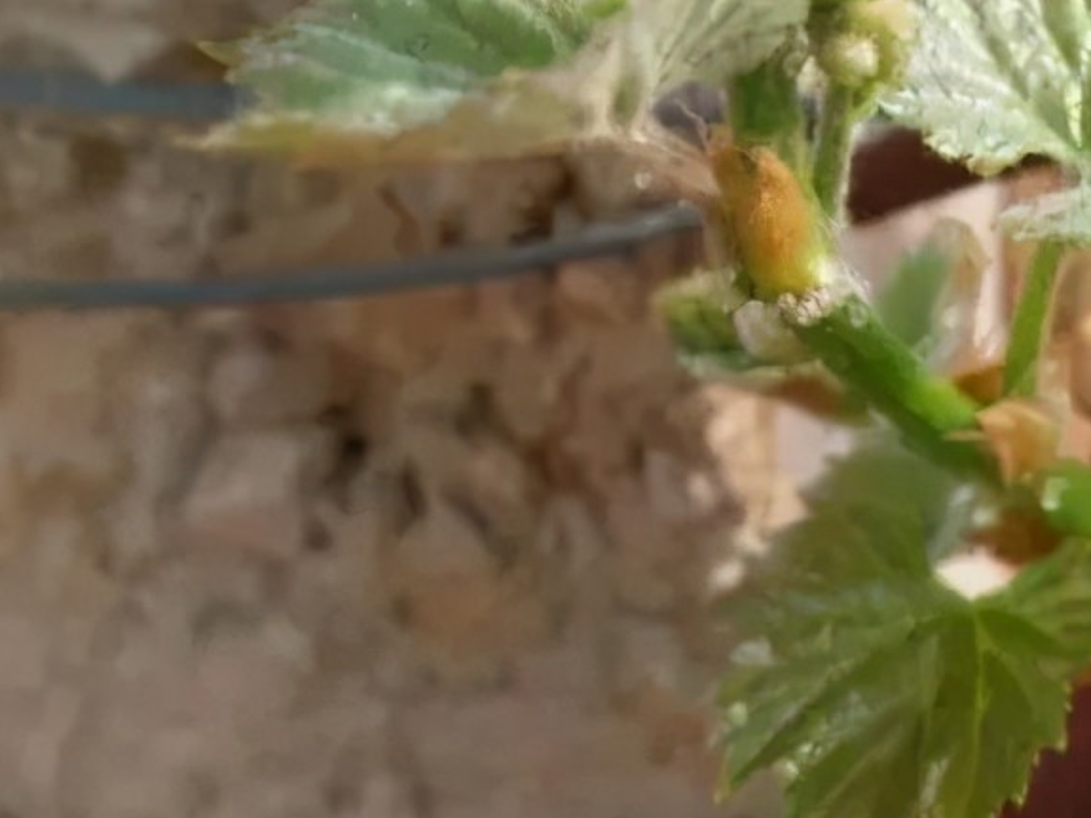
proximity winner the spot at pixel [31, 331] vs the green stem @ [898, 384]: The green stem @ [898, 384].
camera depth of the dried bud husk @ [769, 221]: 6 inches.
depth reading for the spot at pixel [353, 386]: 10 inches.
